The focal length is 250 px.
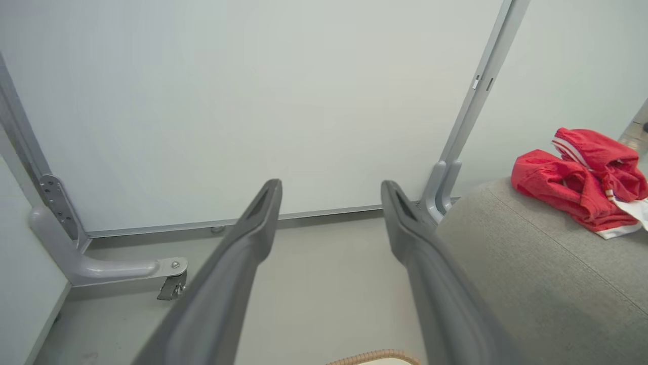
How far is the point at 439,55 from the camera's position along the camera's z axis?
0.579 meters

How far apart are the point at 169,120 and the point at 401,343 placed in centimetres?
67.1

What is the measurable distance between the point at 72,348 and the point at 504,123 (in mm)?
1214

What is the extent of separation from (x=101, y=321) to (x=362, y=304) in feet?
1.839

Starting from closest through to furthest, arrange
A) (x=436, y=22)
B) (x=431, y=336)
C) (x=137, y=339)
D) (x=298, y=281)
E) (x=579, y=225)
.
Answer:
(x=431, y=336), (x=579, y=225), (x=137, y=339), (x=436, y=22), (x=298, y=281)

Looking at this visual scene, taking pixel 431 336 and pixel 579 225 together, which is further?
pixel 579 225

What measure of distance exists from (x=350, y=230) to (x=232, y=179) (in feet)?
1.330

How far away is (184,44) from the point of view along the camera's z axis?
16.48 inches

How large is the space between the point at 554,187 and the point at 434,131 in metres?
0.352

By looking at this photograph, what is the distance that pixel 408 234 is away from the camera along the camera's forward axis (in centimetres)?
7.9

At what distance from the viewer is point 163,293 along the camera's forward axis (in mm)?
496

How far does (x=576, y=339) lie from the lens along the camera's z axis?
0.318 meters

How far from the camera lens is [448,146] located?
75.6cm

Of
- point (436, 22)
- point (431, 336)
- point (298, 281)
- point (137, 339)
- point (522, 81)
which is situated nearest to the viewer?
point (431, 336)

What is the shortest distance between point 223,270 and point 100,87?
53.4 cm

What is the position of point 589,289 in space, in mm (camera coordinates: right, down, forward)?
(371, 164, 321)

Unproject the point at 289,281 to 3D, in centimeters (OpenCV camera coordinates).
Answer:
(-8.8, 27.2, 61.3)

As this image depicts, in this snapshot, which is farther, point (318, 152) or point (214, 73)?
point (318, 152)

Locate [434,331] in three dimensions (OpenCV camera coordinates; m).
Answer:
(0.027, 0.040, 0.060)

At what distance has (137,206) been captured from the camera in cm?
55.2

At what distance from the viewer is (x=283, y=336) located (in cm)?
50.4

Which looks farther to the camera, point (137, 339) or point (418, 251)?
point (137, 339)

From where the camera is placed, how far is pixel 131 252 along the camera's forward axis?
0.613 meters
